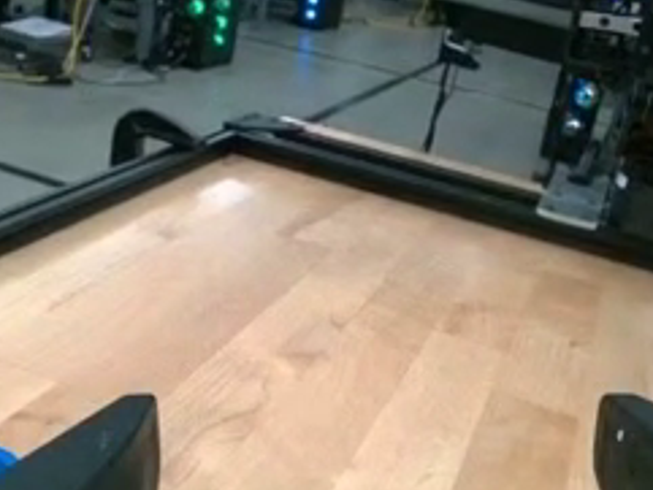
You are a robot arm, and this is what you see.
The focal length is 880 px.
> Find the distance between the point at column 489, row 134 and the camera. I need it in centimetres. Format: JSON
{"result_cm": 420.7}
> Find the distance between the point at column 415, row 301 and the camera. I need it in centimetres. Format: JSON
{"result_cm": 57.4}
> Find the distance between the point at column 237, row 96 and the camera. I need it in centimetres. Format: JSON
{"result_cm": 449.2}
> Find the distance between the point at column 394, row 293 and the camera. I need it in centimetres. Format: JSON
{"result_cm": 58.2}
